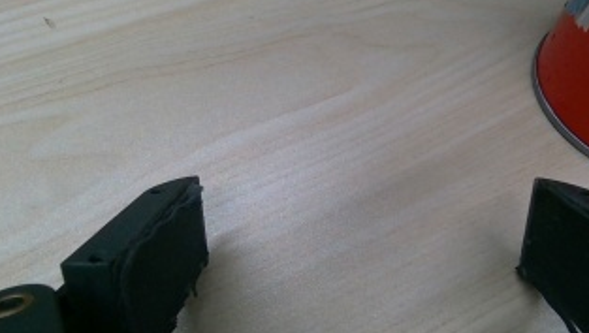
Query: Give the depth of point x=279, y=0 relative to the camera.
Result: 15.3 cm
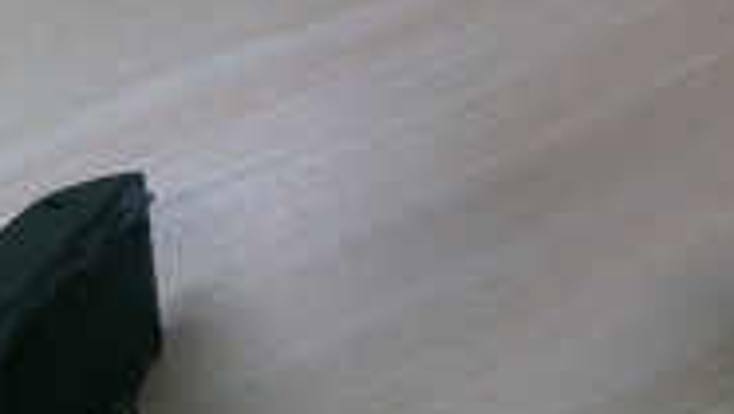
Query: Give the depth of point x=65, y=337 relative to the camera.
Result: 7.2 cm
